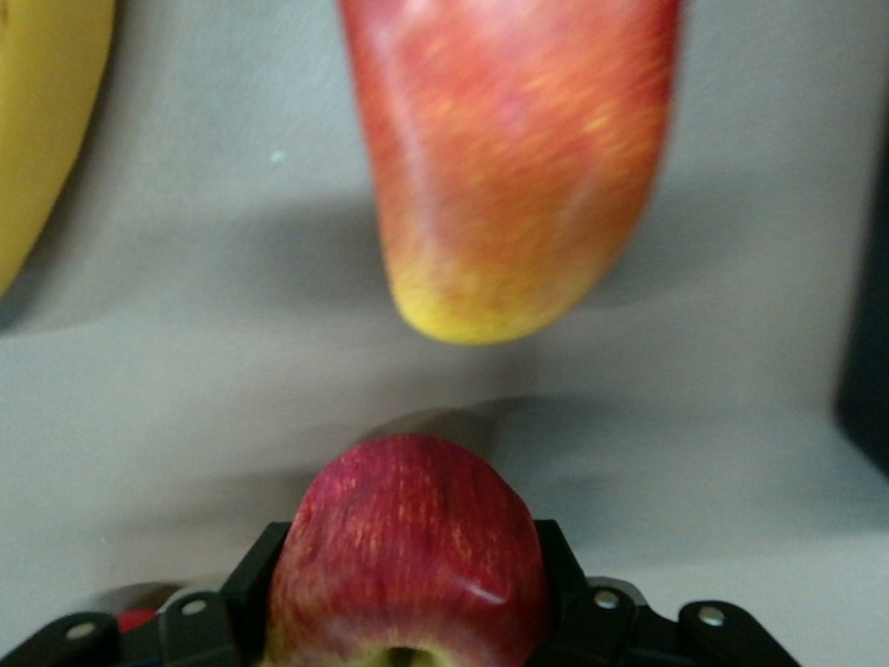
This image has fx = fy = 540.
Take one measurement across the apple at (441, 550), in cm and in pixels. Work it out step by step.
True size ≈ 6.0 cm
Edge pixels: (282, 550), (539, 550)
Apparent size = 539 - 282 = 257 px
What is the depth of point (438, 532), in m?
0.118
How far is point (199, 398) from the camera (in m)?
0.165
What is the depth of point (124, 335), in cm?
15.7
